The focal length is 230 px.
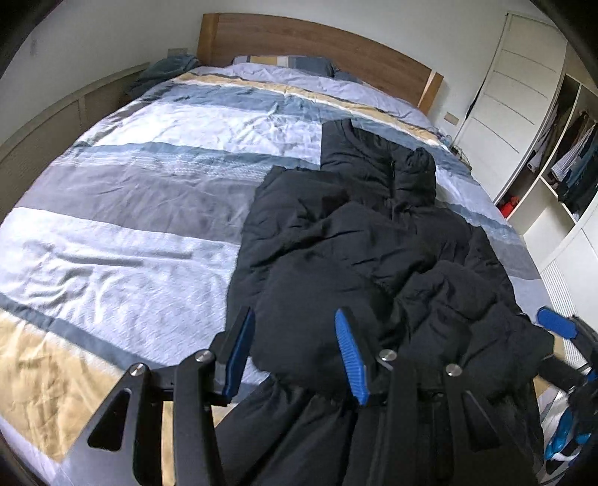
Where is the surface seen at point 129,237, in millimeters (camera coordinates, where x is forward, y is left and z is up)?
(257, 232, 20)

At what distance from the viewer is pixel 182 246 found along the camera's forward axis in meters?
0.28

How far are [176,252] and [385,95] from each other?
1.55 meters

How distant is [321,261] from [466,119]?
238.7cm

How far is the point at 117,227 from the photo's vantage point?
26.1 centimetres

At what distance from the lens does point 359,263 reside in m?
0.21

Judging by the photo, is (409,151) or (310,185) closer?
(310,185)

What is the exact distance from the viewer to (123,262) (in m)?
0.23

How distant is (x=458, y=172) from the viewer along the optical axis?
0.86m

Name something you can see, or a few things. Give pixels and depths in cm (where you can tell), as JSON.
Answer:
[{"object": "black puffer jacket", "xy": [373, 232], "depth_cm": 22.3}, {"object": "wooden headboard", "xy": [318, 45]}, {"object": "low cabinet", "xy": [45, 131]}, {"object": "white wardrobe", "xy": [523, 93]}, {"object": "bed", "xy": [130, 224], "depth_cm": 27.2}]

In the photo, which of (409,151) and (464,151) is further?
(464,151)

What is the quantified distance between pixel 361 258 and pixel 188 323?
0.19 metres

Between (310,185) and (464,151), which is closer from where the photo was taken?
(310,185)

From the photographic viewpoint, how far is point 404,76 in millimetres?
1232

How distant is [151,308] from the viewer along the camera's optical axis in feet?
0.70

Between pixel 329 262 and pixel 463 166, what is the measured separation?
1.26 metres

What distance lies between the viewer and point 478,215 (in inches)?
23.22

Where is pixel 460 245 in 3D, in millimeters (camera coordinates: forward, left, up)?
(364, -317, 14)
